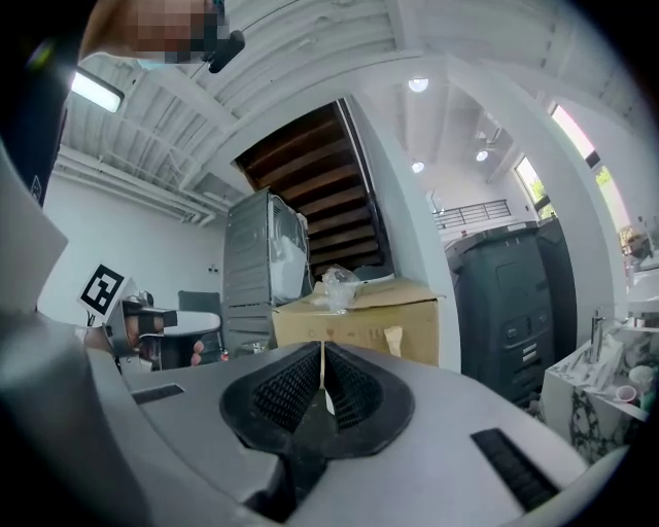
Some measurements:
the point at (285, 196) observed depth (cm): 179.3
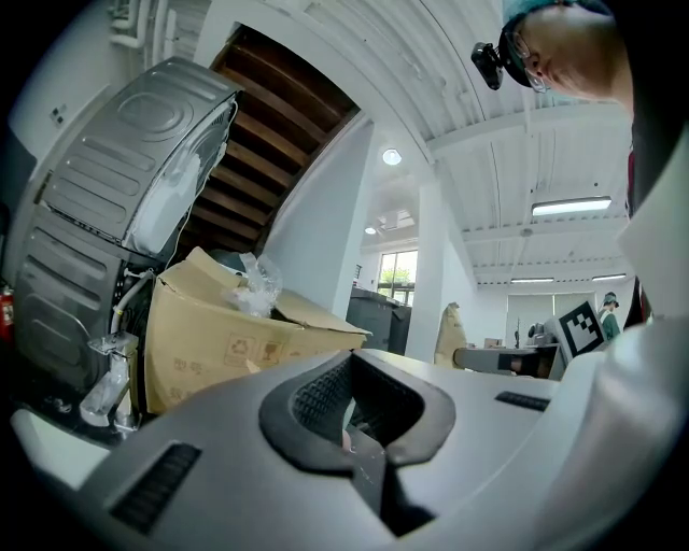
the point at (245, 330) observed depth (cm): 27.4
